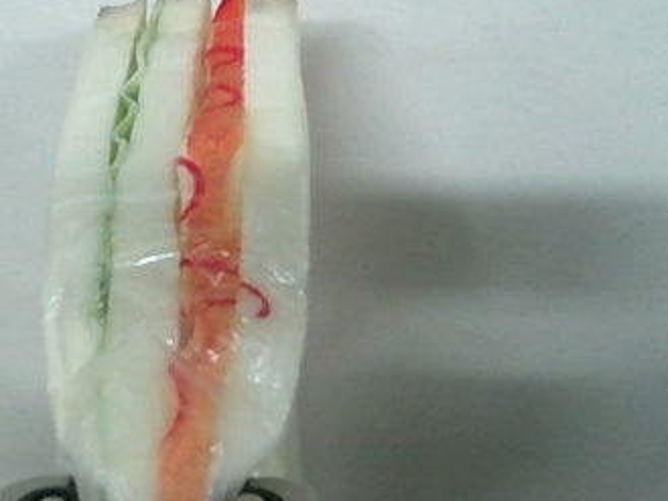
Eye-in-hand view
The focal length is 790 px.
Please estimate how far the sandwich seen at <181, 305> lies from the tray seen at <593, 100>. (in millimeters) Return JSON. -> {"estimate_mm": 150}
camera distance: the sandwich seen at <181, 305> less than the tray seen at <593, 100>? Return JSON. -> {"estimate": true}
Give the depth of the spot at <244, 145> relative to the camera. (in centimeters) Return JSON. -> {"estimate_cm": 15.2}
